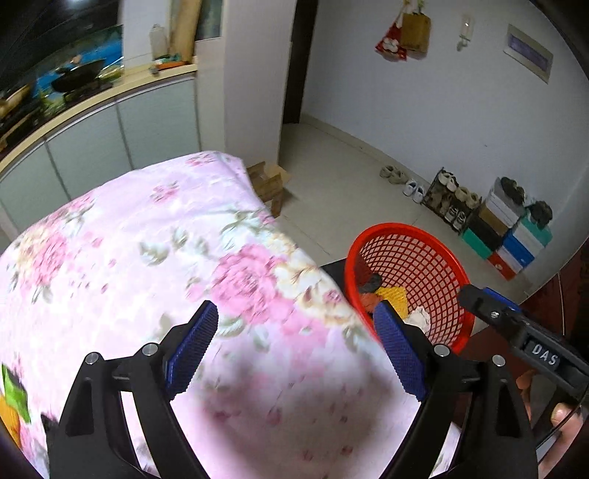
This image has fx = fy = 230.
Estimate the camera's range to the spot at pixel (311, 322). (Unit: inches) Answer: 7.5 in
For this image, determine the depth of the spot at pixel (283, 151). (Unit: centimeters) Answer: 171.2 cm
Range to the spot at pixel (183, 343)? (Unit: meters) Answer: 0.074 m
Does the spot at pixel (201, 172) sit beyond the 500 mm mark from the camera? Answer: no
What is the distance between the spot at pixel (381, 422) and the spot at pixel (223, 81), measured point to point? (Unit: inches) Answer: 38.5 in
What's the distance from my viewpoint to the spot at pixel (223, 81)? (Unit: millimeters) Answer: 658 mm
